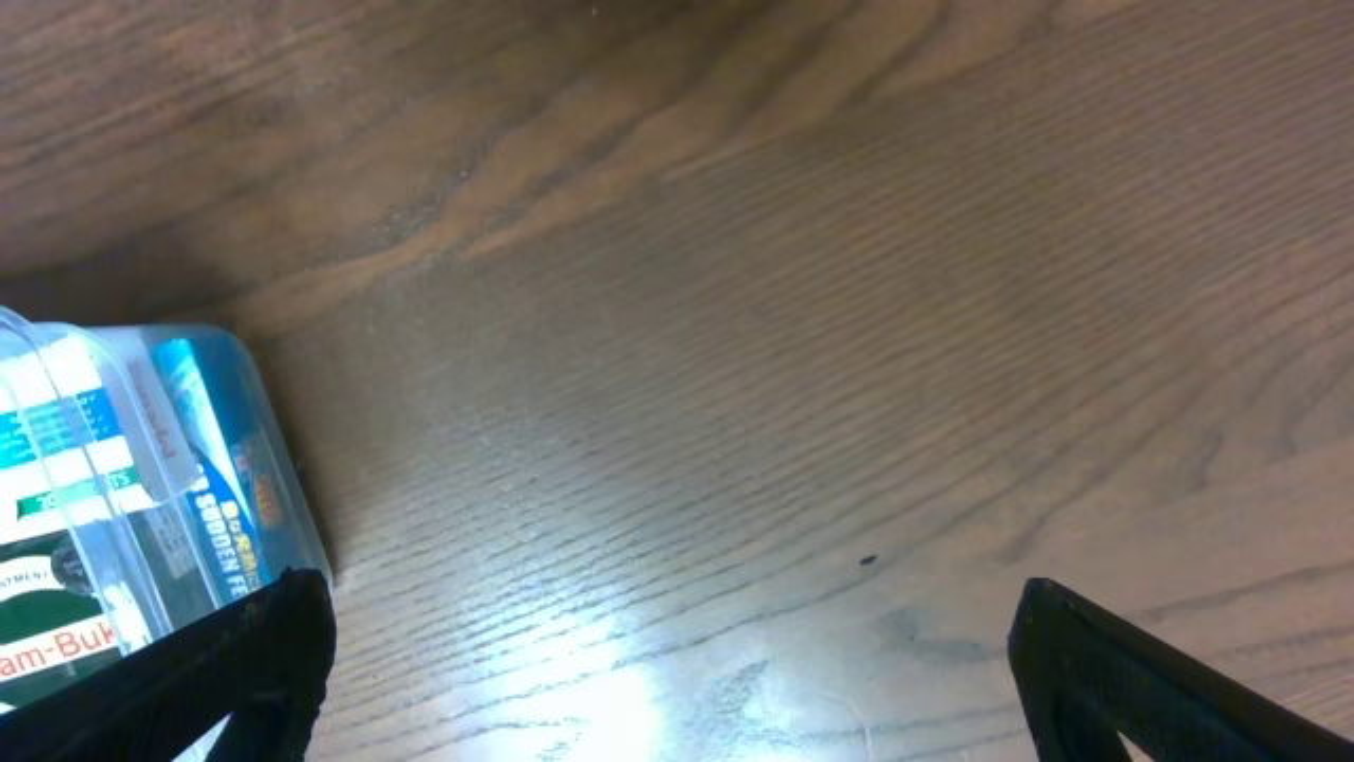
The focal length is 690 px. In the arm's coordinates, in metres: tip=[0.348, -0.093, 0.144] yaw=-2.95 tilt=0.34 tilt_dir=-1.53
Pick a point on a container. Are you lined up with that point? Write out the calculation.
Container: at (157, 521)
Where the gripper would land: (650, 432)
Gap right in the image ≈ -0.142 m
Gap up in the image ≈ -0.018 m
Image right, in the arm's axes = (cos(yaw), sin(yaw)) = (cos(-2.95), sin(-2.95)) = (-0.982, -0.190)
Image up, in the arm's axes = (-sin(yaw), cos(yaw)) = (0.190, -0.982)
Move = gap right × image right + gap up × image up = -0.142 × (-0.982, -0.190) + (-0.018) × (0.190, -0.982) = (0.136, 0.045) m
Target = tip + move = (0.348, -0.093) + (0.136, 0.045) = (0.484, -0.048) m
Distance to move = √(0.136² + 0.045²) = 0.143 m
Lined up (within 0.02 m)? 0.143 ≥ 0.02, so no
